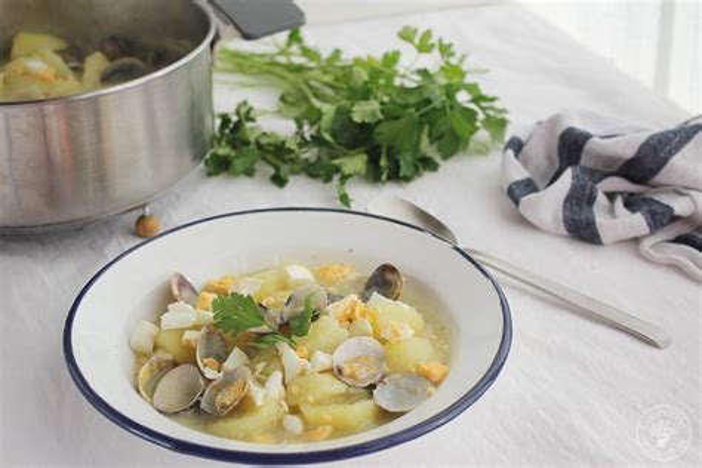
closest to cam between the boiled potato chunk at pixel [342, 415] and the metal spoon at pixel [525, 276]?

the boiled potato chunk

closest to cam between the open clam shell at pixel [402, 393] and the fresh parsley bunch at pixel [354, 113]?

the open clam shell

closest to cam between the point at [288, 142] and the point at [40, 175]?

the point at [40, 175]

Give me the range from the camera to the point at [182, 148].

approx. 102 centimeters

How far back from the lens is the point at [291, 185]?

approx. 111 centimeters

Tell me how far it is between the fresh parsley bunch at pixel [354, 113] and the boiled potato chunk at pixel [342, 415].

approx. 33 centimeters

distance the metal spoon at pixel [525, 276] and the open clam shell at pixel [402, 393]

approx. 17 centimeters

